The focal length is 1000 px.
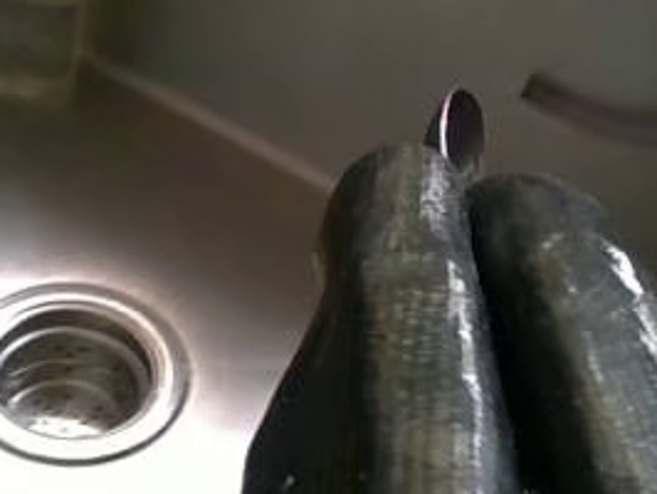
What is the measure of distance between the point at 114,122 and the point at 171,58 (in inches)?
2.06

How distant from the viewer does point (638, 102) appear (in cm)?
47.9

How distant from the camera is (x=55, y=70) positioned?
57.5 centimetres

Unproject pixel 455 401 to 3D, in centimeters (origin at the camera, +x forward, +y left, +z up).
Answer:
(6.0, -0.8, -0.9)

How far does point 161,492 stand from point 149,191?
192mm

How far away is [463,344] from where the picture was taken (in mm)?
64

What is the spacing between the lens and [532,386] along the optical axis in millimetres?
65

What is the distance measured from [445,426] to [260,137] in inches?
21.83

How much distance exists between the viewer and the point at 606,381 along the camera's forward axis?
0.062 meters

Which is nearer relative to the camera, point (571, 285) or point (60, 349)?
point (571, 285)

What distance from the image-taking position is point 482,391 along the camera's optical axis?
61 millimetres

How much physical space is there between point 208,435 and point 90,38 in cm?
27.0

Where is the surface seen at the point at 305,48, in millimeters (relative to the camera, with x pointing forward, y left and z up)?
(559, 13, 113)

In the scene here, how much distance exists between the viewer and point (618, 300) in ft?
0.225

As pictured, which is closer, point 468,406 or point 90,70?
point 468,406

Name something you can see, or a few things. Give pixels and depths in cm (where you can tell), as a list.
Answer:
- drain (67, 369): 47.8 cm
- thin metal utensil (460, 127)

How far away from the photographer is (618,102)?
19.05 inches

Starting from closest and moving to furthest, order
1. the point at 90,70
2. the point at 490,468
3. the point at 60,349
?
the point at 490,468 < the point at 60,349 < the point at 90,70
